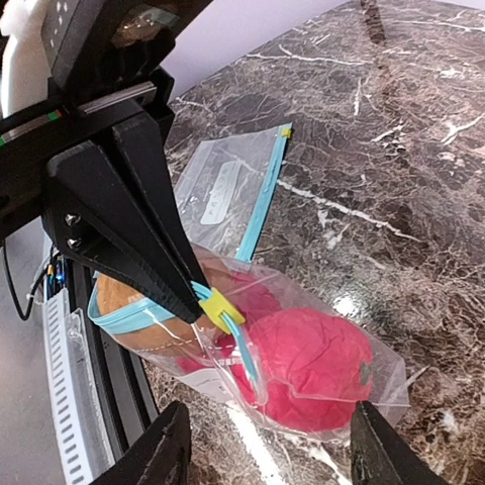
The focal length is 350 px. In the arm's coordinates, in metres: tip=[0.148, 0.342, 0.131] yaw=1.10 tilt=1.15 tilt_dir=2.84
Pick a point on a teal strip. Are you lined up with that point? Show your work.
Teal strip: pixel (251, 239)
Where the gripper would land if it went straight down: (320, 437)
Gap right in the picture: about -0.066 m
Gap up in the picture: about 0.178 m
Picture right, in the arm's axes = (cos(yaw), sin(yaw)) = (cos(1.10), sin(1.10)) = (0.454, 0.891)
Picture up, in the arm's axes = (-sin(yaw), cos(yaw)) = (-0.891, 0.454)
Move = gap right * picture right + gap up * picture up = -0.066 * (0.454, 0.891) + 0.178 * (-0.891, 0.454) = (-0.189, 0.022) m
New position = tip + move = (0.148, 0.342) + (-0.189, 0.022) = (-0.041, 0.364) m
Distance to move = sqrt((-0.189)^2 + 0.022^2) = 0.190 m
Lined up (within 0.02 m)? 0.190 >= 0.02, so no
